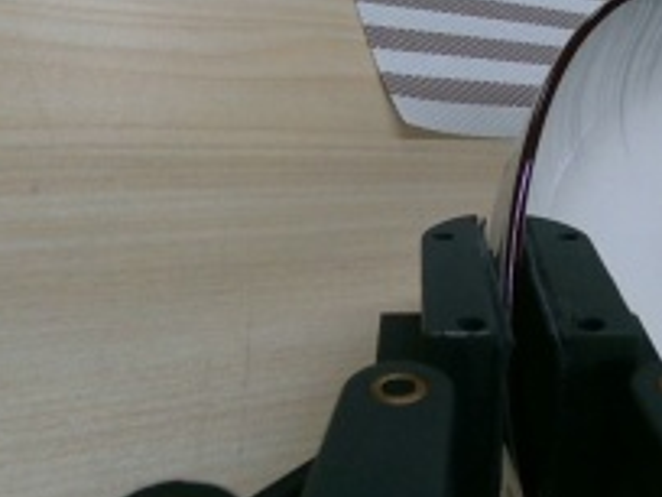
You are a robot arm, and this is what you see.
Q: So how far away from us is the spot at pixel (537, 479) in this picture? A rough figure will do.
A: 8 cm
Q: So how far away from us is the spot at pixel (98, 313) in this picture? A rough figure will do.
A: 17 cm
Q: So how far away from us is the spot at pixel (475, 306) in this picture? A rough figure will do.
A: 8 cm
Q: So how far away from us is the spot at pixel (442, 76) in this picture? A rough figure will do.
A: 24 cm
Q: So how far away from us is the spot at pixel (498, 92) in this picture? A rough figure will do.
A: 25 cm
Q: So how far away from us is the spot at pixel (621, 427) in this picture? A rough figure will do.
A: 7 cm
